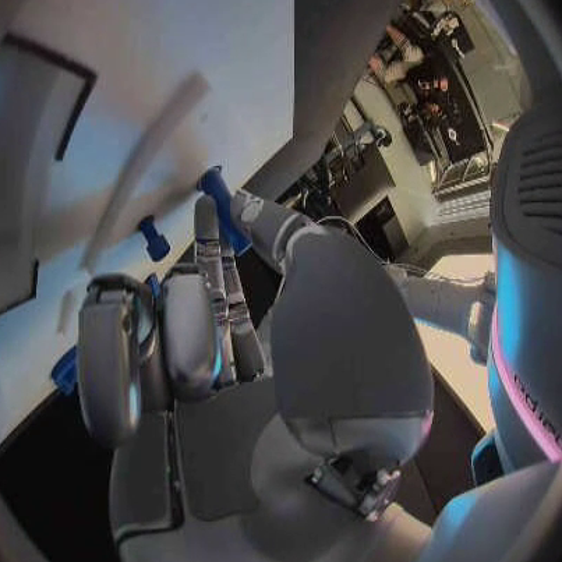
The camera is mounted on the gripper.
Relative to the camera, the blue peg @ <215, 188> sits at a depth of 11.6 cm.
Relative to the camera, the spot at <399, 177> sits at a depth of 235.4 cm.
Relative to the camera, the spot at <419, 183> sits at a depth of 228.9 cm.
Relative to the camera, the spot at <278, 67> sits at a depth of 7.6 cm.
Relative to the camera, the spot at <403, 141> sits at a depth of 212.2 cm.
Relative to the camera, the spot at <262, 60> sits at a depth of 6.4 cm.
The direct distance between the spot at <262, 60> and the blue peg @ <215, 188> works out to 7.2 cm.
